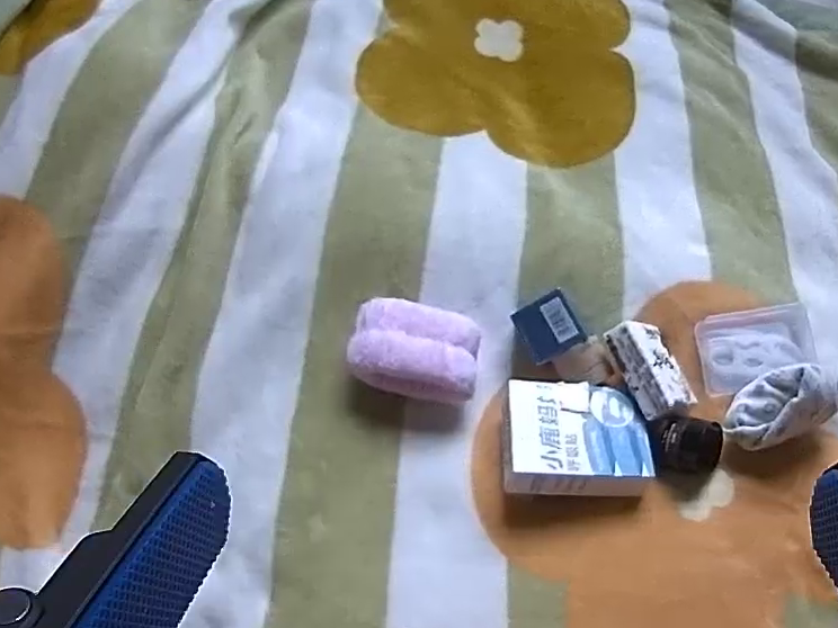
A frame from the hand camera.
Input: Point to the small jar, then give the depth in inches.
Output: column 687, row 445, 16 in
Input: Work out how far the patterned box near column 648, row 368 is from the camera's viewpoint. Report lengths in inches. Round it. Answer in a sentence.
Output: The photo places the patterned box near column 648, row 368 at a depth of 16 in.
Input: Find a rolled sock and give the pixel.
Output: column 779, row 405
